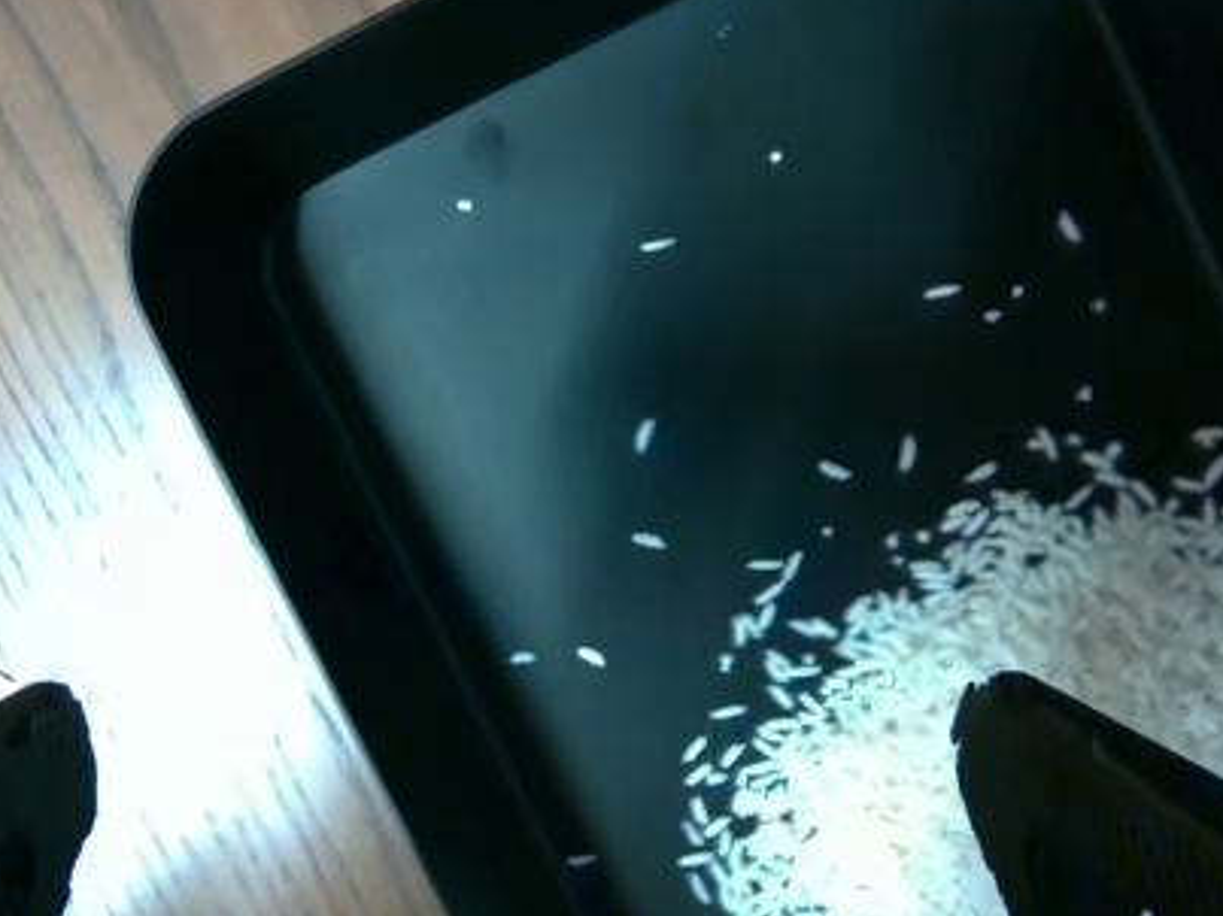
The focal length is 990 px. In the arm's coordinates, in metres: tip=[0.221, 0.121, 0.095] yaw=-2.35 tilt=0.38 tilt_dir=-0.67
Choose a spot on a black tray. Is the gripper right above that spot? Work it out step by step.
Black tray: pixel (1051, 37)
Where the gripper would land: (534, 515)
Error right in the picture ~ 0.096 m
Error up in the picture ~ 0.092 m
Picture right, in the arm's axes = (cos(yaw), sin(yaw)) = (cos(-2.35), sin(-2.35)) = (-0.703, -0.711)
Picture up, in the arm's axes = (-sin(yaw), cos(yaw)) = (0.711, -0.703)
Move = error right * picture right + error up * picture up = 0.096 * (-0.703, -0.711) + 0.092 * (0.711, -0.703) = (-0.002, -0.133) m
Goal = tip + move = (0.221, 0.121) + (-0.002, -0.133) = (0.219, -0.012) m
Length of the move = sqrt((-0.002)**2 + (-0.133)**2) = 0.133 m
Lined up (within 0.02 m)? 0.133 >= 0.02, so no
